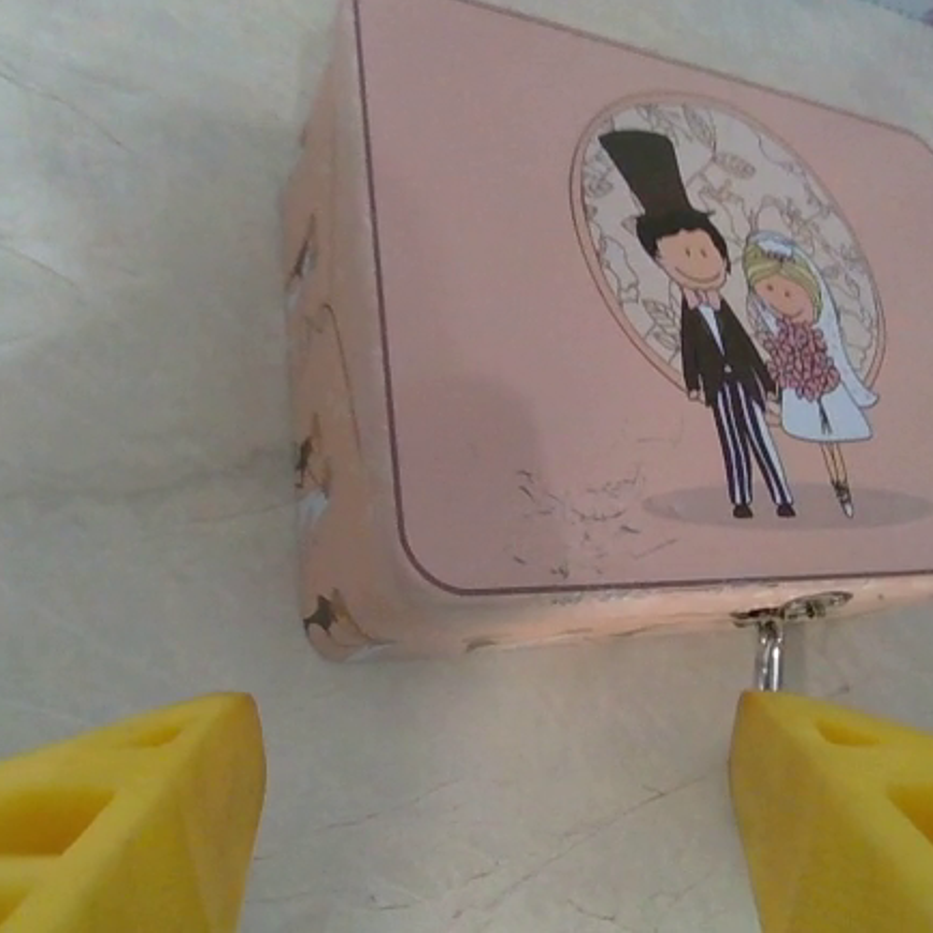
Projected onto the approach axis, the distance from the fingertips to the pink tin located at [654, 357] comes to 14.0 cm.
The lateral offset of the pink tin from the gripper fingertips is 4.3 cm to the right.
